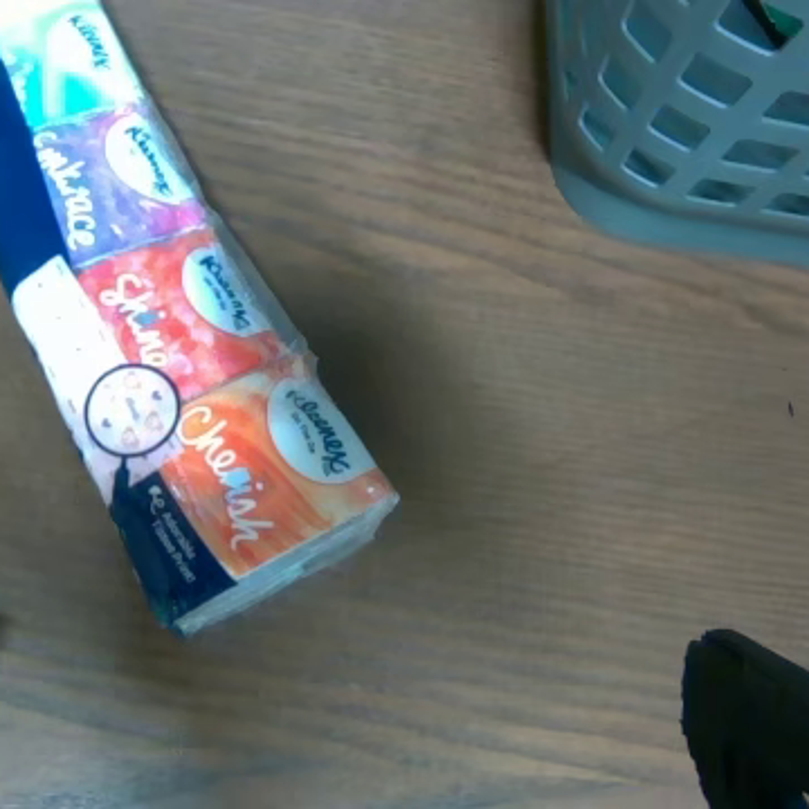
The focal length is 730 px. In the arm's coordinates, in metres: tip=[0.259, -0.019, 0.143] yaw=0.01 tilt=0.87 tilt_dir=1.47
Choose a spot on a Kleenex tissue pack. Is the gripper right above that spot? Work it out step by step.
Kleenex tissue pack: pixel (140, 360)
Going straight down, the gripper lands at: (266, 695)
Offset right in the image: about -0.043 m
Offset up in the image: about 0.087 m
Image right, in the arm's axes = (cos(yaw), sin(yaw)) = (cos(0.01), sin(0.01)) = (1.000, 0.010)
Image up, in the arm's axes = (-sin(yaw), cos(yaw)) = (-0.010, 1.000)
Move = offset right * image right + offset up * image up = -0.043 * (1.000, 0.010) + 0.087 * (-0.010, 1.000) = (-0.044, 0.087) m
Target = tip + move = (0.259, -0.019) + (-0.044, 0.087) = (0.215, 0.068) m
Distance to move = sqrt((-0.044)^2 + 0.087^2) = 0.097 m
Lined up (within 0.02 m)? 0.097 >= 0.02, so no
